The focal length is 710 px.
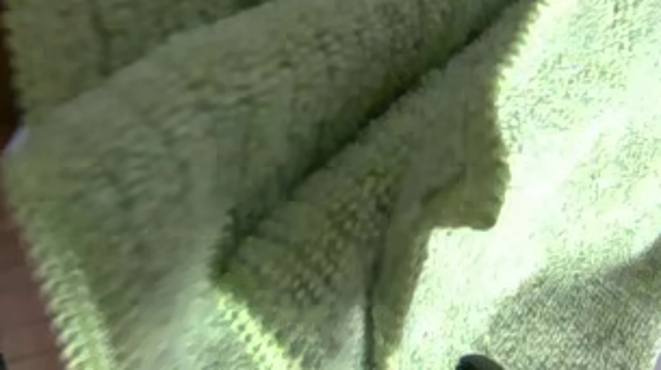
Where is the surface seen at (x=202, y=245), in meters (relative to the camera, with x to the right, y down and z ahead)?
(-0.017, 0.008, 0.089)

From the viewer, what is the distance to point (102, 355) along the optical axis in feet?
0.277

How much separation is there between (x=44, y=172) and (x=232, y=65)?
0.027m

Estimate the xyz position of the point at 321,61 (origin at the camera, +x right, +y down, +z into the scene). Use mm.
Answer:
(-1, -17, 96)

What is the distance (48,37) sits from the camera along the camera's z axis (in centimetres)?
8.8

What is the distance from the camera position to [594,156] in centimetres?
14.7

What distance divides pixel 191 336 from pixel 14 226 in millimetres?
31

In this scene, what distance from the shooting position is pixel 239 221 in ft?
0.307

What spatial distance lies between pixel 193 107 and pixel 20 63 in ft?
0.087

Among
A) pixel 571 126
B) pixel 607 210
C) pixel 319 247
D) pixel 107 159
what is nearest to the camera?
pixel 107 159

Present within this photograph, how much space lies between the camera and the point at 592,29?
0.119 m

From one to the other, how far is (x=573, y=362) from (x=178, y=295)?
101mm

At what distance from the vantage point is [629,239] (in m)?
0.177

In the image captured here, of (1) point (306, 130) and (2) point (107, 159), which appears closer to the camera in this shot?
(2) point (107, 159)

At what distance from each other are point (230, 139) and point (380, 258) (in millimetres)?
30

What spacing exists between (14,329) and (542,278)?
0.353 feet

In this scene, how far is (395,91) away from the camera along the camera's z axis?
11.0cm

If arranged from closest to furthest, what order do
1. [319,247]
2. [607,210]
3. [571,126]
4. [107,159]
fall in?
[107,159] → [319,247] → [571,126] → [607,210]

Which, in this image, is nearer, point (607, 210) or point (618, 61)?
point (618, 61)

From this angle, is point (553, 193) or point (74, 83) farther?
point (553, 193)

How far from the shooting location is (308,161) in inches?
3.95

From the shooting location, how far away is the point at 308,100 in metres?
0.095

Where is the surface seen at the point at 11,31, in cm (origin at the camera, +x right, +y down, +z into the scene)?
(-4.2, -2.0, 8.7)
